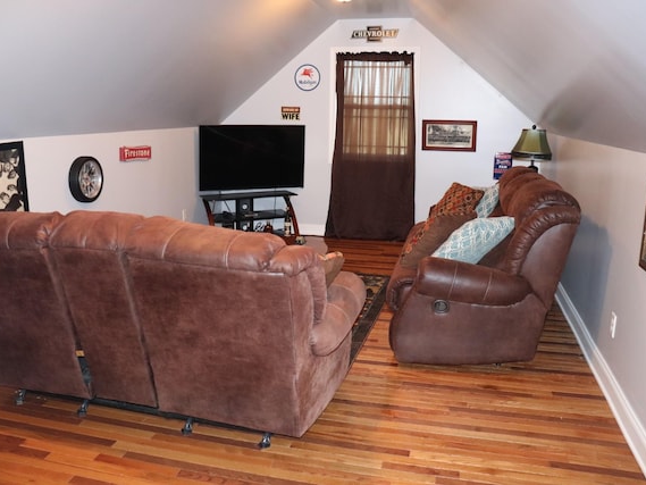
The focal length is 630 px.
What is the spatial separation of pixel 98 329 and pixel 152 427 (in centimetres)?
58

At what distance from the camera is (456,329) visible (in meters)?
3.72

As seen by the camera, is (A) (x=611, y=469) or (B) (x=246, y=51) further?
(B) (x=246, y=51)

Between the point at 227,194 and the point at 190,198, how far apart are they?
0.45m

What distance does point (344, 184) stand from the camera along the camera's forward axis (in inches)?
291

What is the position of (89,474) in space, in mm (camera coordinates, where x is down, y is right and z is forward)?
(998, -1008, 2699)

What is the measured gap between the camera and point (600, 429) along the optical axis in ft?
10.3

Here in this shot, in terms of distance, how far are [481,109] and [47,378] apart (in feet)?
17.7

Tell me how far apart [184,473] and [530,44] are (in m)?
2.71

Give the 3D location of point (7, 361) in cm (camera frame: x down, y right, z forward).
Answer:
(60, -160, 316)

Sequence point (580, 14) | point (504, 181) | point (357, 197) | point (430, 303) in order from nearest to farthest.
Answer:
1. point (580, 14)
2. point (430, 303)
3. point (504, 181)
4. point (357, 197)

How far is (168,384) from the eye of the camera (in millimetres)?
2909

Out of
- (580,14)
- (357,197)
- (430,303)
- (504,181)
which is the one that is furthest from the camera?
(357,197)

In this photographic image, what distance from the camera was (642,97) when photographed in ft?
7.75

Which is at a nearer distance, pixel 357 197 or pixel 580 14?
pixel 580 14

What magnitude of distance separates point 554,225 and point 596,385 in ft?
3.15

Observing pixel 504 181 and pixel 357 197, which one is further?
pixel 357 197

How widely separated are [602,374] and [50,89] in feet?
12.2

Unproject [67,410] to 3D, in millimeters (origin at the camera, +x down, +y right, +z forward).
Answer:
(869, -1321, 3234)

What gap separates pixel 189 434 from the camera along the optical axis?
302cm

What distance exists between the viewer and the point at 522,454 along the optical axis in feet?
9.53

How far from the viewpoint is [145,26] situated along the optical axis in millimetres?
3985

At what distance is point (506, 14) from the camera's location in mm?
3243
